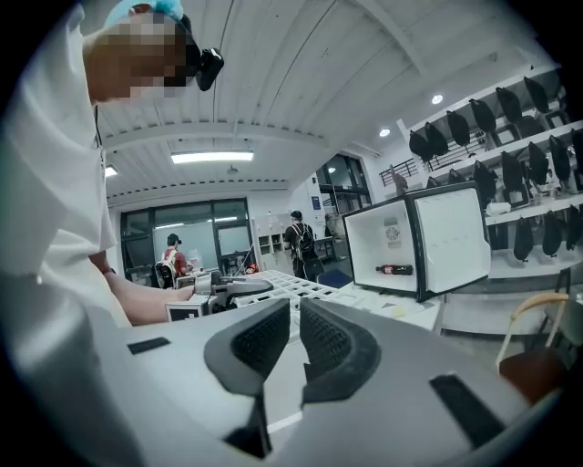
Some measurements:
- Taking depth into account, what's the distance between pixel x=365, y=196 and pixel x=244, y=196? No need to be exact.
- 4.6 meters.
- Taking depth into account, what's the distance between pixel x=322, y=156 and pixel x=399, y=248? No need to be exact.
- 2.4 meters.
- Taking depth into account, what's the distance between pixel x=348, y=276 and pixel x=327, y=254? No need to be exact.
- 2.7 meters.
